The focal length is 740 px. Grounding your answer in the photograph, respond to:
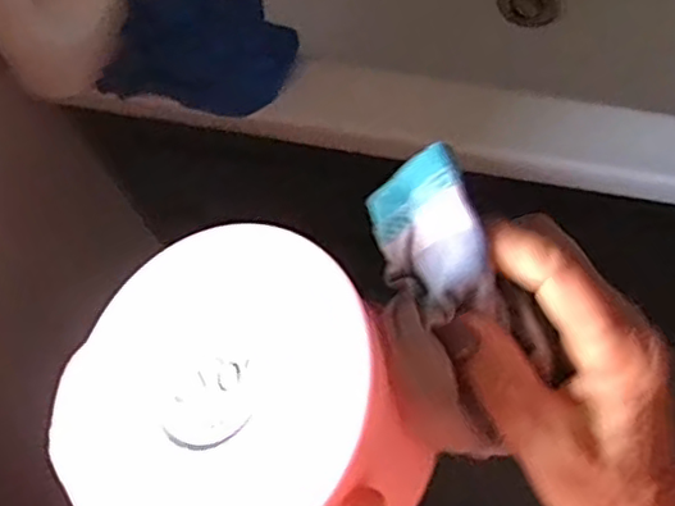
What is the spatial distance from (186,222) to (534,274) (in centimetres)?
61.8

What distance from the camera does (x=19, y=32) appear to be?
19.75 inches

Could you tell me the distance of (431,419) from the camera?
249mm

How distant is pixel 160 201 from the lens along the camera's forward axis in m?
0.815

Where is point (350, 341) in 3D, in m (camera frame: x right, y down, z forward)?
(0.005, 0.025, 0.227)

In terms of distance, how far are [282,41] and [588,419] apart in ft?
1.329

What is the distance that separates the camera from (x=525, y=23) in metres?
0.738

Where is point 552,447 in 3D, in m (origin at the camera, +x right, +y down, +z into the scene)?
(0.070, 0.061, 0.245)

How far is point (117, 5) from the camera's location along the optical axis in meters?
0.534

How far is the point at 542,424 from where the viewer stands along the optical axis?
0.244 meters

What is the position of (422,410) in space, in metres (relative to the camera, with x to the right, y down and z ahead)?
(0.028, 0.050, 0.248)

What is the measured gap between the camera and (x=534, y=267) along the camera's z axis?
0.239m

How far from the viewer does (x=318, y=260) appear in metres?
0.240

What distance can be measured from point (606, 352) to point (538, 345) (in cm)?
2.5

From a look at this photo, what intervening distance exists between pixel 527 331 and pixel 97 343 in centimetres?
14.6

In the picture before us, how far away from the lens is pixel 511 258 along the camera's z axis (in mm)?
241
